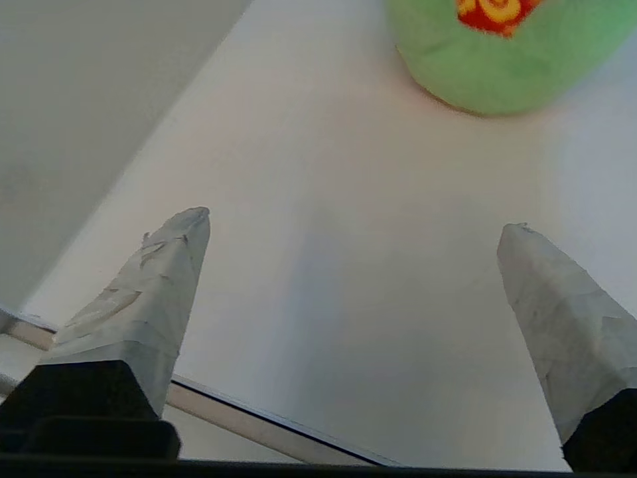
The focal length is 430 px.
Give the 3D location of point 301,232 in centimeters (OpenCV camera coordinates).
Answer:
(-0.8, -0.3, 20.5)

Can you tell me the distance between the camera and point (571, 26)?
0.186 metres

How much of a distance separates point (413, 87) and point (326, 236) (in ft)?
0.338

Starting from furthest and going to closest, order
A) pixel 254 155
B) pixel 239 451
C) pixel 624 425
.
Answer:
pixel 254 155
pixel 239 451
pixel 624 425

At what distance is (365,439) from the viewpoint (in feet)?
0.524

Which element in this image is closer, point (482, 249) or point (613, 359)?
point (613, 359)

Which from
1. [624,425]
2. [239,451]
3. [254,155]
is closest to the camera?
[624,425]

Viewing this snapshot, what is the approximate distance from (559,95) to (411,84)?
0.244 ft

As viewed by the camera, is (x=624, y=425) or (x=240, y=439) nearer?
(x=624, y=425)

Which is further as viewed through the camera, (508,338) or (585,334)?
(508,338)

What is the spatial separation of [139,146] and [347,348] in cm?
15.7

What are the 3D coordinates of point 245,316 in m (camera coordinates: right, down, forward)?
(-0.032, 0.034, 0.190)

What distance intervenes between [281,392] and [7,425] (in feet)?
0.383

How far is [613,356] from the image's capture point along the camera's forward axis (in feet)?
0.276

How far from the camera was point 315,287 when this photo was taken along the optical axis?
0.192 metres

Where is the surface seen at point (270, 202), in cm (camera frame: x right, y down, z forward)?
(-2.4, -1.8, 21.6)

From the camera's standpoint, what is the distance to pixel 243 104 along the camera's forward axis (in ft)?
0.814

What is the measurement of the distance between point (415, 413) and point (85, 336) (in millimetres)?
123

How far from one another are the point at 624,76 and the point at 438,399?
0.193 metres

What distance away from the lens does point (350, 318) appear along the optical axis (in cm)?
18.2

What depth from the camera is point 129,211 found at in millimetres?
223

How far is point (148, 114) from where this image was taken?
23.6cm

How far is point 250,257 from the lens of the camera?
0.203 meters
